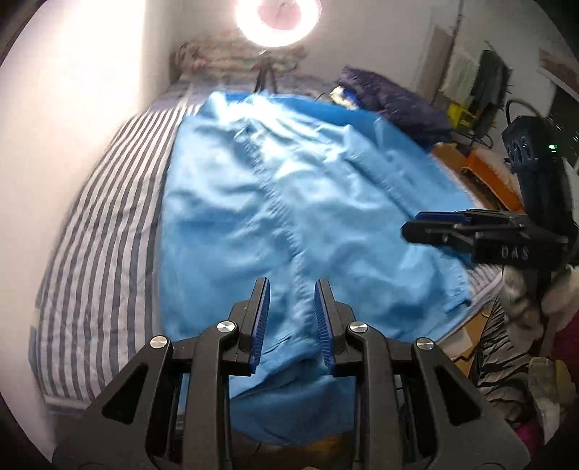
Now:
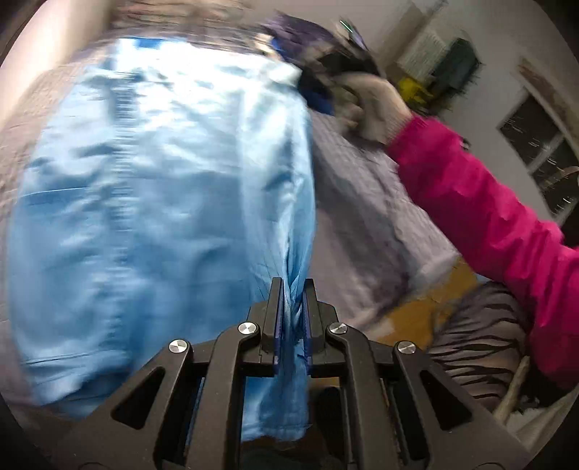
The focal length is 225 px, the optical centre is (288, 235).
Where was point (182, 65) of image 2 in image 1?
[279, 120]
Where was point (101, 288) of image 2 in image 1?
[284, 295]
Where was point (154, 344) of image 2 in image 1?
hidden
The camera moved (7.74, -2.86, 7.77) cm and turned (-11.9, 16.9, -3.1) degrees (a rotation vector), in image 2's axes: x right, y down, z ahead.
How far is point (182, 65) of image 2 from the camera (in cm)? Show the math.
In image 1: (279, 120)
Lens distortion: too large to triangulate
Depth by eye ≈ 31.3 cm
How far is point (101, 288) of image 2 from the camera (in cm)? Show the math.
In image 1: (284, 295)
Lens distortion: too large to triangulate
Depth by eye ≈ 12.7 cm
